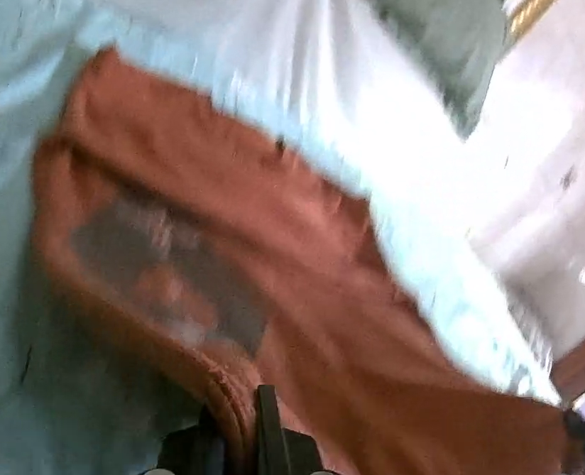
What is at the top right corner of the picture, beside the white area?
It is a grey-green, soft-looking object that may be a pillow or cushion.
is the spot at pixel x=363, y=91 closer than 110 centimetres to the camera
yes
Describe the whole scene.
A large rust-coloured piece of fabric, likely a garment, with a dark patch on it is spread over a light blue patterned cover, and part of it is bunched up at the dark gripper tips at the bottom. White and grey-green soft-looking things are in the background. The picture is somewhat blurry.
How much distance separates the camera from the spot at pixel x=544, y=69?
116.2 centimetres
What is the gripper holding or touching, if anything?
A piece of reddish-brown fabric
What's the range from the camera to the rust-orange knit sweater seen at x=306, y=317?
36.3 centimetres
